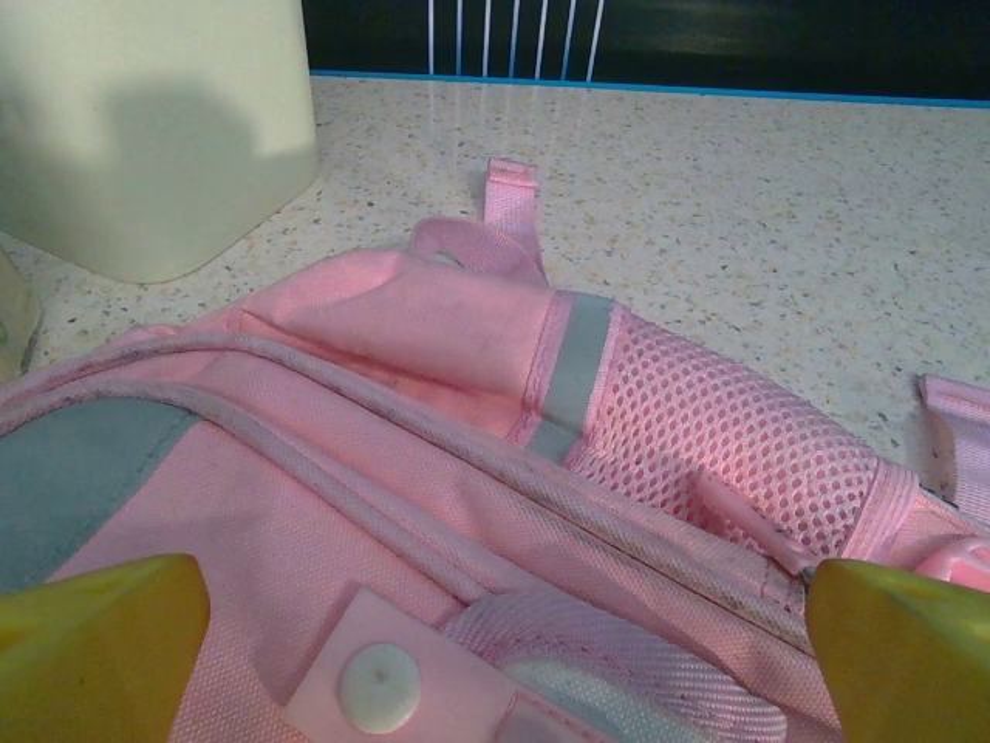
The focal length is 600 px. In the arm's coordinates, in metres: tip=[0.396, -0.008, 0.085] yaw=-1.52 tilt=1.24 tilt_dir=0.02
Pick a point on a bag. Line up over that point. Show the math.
Bag: pixel (480, 506)
Where the gripper would land: (493, 638)
Offset right in the image ≈ -0.003 m
Offset up in the image ≈ 0.028 m
Image right, in the arm's axes = (cos(yaw), sin(yaw)) = (cos(-1.52), sin(-1.52)) = (0.051, -0.999)
Image up, in the arm's axes = (-sin(yaw), cos(yaw)) = (0.999, 0.051)
Move = offset right × image right + offset up × image up = -0.003 × (0.051, -0.999) + 0.028 × (0.999, 0.051) = (0.028, 0.004) m
New position = tip + move = (0.396, -0.008) + (0.028, 0.004) = (0.424, -0.004) m
Distance to move = √(0.028² + 0.004²) = 0.028 m
Lined up already (within 0.02 m)? 0.028 ≥ 0.02, so no
